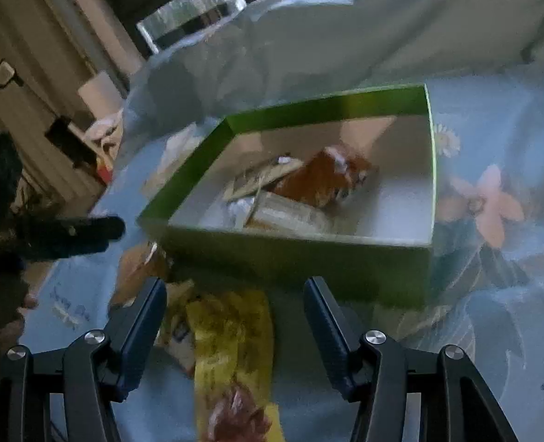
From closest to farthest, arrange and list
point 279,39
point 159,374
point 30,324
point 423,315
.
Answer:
point 423,315
point 159,374
point 30,324
point 279,39

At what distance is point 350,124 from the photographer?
30.9 cm

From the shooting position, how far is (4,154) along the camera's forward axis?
14.8cm

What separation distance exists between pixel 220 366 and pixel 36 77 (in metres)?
1.78

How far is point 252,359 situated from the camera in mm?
179

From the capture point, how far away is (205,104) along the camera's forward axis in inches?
24.22

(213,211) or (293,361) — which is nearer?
(293,361)

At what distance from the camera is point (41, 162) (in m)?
1.58

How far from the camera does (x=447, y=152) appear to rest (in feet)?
0.84

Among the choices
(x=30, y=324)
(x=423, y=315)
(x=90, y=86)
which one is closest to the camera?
(x=423, y=315)

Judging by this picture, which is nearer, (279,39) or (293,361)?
(293,361)

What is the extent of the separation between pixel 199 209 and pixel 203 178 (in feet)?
0.13

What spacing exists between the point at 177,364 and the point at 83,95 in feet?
4.07

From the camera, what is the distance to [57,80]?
106.2cm

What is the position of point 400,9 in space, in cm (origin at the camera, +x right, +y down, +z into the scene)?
(24.8, -37.3, 37.6)

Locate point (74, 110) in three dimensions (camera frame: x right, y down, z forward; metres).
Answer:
(-1.062, -0.604, 1.208)

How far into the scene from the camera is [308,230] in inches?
9.28

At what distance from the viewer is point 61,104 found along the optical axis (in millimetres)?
1182

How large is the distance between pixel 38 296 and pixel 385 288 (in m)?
0.53

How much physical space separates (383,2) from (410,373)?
56.2 centimetres

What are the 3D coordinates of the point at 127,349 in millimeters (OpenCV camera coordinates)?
(-40, 38, 69)

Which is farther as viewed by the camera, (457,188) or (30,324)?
(30,324)

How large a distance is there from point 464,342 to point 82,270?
0.47 metres
